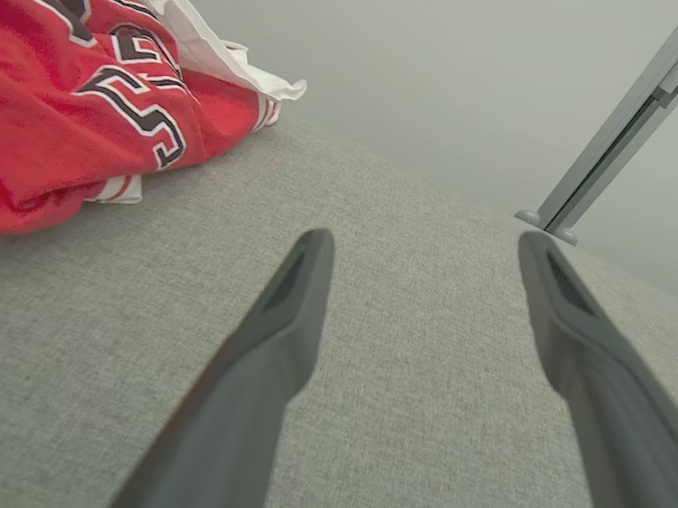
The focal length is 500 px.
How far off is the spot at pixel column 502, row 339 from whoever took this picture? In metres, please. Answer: The spot at pixel column 502, row 339 sits about 0.288 m away.
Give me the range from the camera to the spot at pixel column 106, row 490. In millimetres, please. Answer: Around 181 mm.
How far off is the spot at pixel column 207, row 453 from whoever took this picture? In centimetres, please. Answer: 6.7 cm or so.
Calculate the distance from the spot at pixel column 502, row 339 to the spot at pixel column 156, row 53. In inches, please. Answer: Best guess: 9.7 in.
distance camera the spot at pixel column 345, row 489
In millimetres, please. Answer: Its depth is about 201 mm.
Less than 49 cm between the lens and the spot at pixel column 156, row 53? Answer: yes
